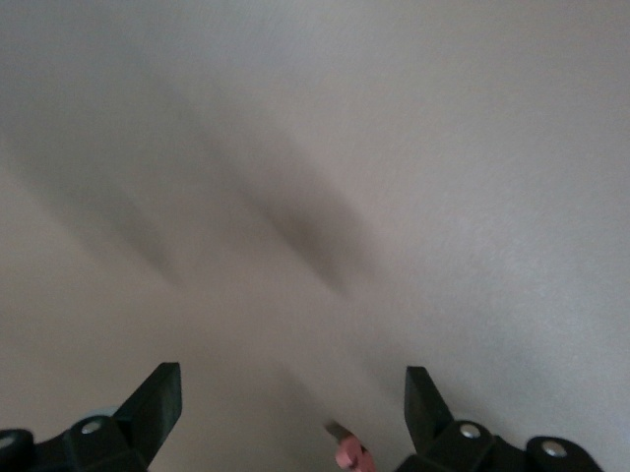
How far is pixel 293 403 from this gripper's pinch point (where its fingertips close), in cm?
8.8

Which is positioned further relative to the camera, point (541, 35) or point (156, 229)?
point (156, 229)

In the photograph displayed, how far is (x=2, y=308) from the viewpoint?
240 mm

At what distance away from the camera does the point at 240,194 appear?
0.685 feet

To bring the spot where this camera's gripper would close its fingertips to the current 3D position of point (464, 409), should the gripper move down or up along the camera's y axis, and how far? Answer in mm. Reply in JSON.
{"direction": "down", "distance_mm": 42}

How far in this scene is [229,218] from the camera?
21.3 cm

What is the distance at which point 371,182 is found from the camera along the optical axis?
0.201m

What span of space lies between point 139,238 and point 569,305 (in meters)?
0.246

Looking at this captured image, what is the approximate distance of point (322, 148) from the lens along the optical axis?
0.653 ft

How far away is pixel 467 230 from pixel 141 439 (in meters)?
0.173

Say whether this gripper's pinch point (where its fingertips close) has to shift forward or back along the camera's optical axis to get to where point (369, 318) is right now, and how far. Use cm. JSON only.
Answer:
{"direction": "forward", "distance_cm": 5.7}

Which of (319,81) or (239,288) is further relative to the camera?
(239,288)

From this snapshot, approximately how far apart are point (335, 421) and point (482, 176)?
6.79 inches

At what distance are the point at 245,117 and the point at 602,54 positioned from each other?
17.4 cm

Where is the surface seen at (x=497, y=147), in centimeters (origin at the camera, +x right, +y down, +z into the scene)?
(9.1, -4.7, 19.1)

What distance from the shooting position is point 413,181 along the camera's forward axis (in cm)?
19.9

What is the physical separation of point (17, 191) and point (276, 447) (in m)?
0.224

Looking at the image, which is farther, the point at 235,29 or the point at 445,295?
the point at 445,295

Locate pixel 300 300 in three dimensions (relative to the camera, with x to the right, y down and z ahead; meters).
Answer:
(-0.010, 0.035, 0.222)

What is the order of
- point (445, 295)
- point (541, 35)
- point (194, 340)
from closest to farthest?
point (541, 35) → point (445, 295) → point (194, 340)

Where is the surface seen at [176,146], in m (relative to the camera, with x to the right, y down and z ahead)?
(-0.076, -0.051, 0.205)

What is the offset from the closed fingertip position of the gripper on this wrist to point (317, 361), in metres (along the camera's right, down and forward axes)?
(0.010, 0.012, 0.068)

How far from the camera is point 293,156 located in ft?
0.660

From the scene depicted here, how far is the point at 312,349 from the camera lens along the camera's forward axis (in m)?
0.230

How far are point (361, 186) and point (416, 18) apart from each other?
8.4 cm

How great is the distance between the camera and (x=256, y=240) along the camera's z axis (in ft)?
0.705

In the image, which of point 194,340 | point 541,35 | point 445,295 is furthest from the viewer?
point 194,340
